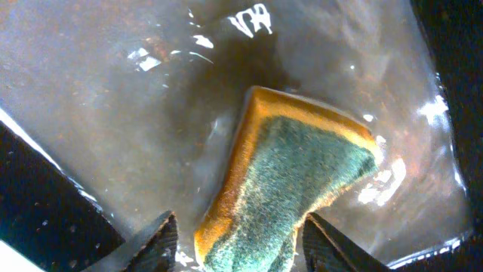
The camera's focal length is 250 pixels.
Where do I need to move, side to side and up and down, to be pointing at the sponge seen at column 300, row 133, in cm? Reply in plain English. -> In the plane normal to the approach direction, the tool must move to align with the sponge seen at column 300, row 133 by 2.3 centimetres right and 3.4 centimetres up.
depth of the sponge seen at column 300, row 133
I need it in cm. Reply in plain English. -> The sponge seen at column 300, row 133 sits 9.1 centimetres from the camera.
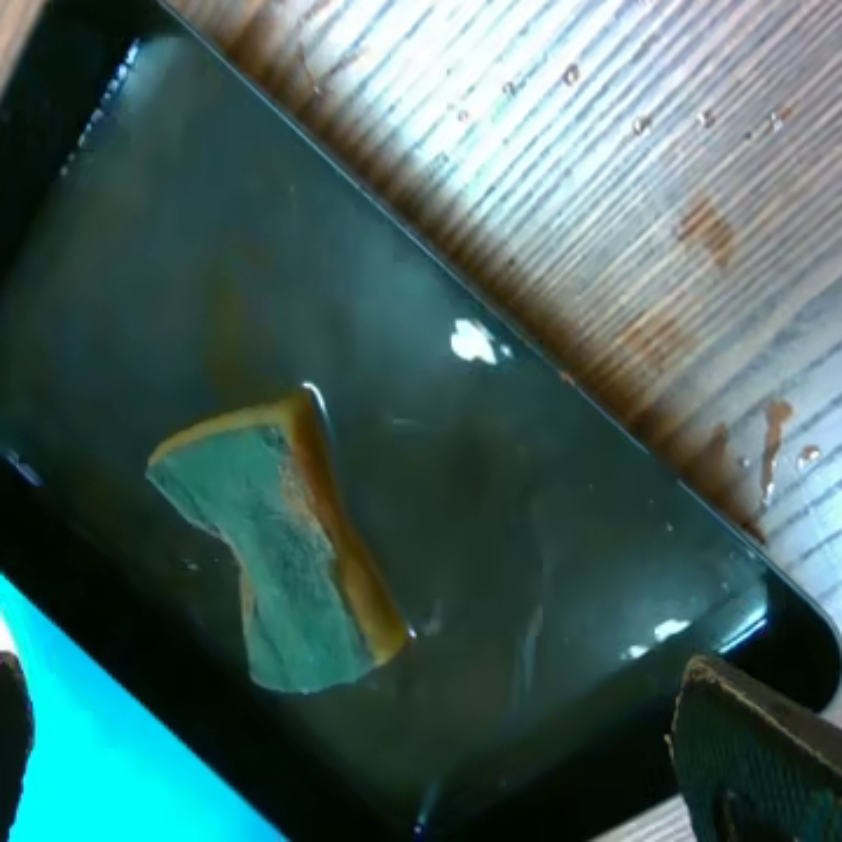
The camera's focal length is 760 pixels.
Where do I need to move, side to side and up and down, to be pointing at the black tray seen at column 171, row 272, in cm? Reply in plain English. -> In the plane normal to the approach direction, the tool must move to align with the black tray seen at column 171, row 272 by 5.9 centimetres left and 1.1 centimetres up.
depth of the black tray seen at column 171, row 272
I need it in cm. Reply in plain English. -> The black tray seen at column 171, row 272 sits 24.9 centimetres from the camera.
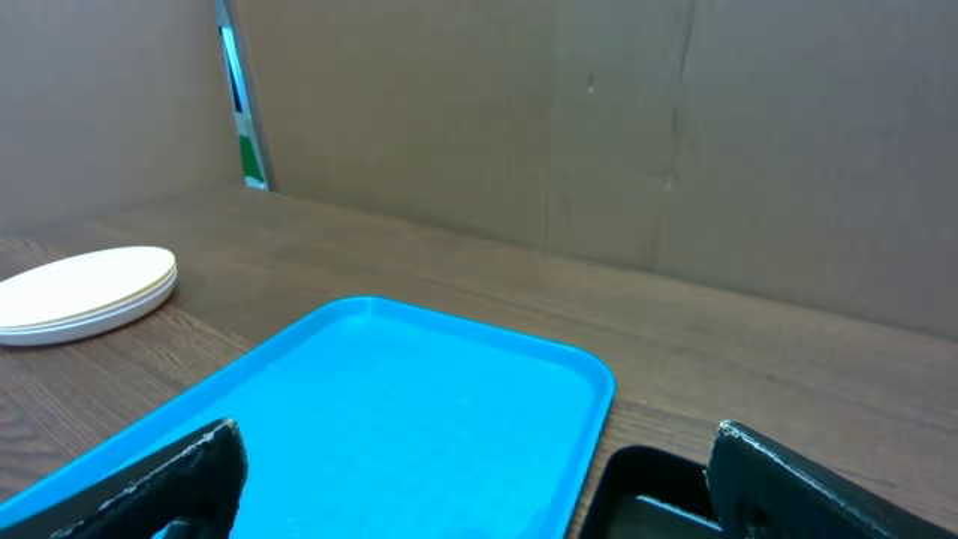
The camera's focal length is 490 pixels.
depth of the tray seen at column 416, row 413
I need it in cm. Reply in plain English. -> The tray seen at column 416, row 413 sits 37.9 centimetres from the camera.
